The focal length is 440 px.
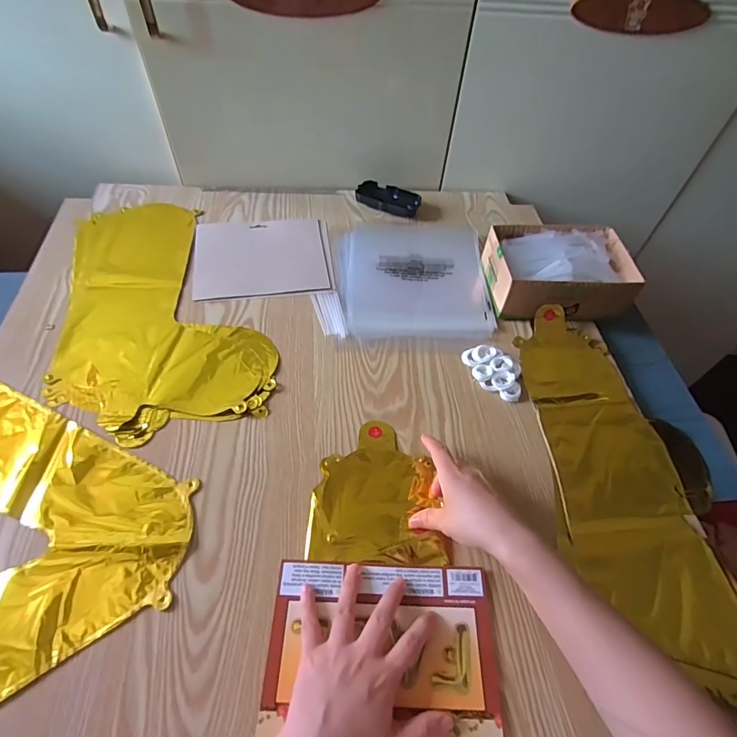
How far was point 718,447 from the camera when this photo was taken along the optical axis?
21.58 inches

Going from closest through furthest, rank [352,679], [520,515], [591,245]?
1. [352,679]
2. [520,515]
3. [591,245]

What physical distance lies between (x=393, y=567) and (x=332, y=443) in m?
0.145

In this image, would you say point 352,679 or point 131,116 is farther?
point 131,116

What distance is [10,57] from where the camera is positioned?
0.659m

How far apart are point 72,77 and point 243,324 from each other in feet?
1.594

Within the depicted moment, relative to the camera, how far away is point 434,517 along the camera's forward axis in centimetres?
41.8

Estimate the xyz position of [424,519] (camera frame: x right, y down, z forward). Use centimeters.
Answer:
(5.6, 14.8, 43.2)

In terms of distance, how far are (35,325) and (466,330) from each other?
0.574m

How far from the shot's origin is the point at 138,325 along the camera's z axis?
0.580 m

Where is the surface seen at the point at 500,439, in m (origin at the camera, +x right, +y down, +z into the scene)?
(0.153, 0.083, 0.511)

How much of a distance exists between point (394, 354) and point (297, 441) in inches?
6.83

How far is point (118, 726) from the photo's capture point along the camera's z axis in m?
0.341

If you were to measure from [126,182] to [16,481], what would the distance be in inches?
22.12

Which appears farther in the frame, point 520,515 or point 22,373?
point 22,373

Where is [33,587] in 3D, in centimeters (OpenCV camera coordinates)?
(-30.1, 19.6, 39.4)

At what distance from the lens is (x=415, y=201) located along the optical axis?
2.493 ft

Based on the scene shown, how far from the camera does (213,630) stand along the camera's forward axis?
385 mm

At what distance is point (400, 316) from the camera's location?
619 millimetres

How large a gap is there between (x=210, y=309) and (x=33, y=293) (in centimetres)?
24.8

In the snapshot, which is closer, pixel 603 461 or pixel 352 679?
pixel 352 679

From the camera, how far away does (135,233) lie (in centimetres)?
69.1

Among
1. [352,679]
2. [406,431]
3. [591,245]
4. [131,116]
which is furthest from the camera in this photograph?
[131,116]
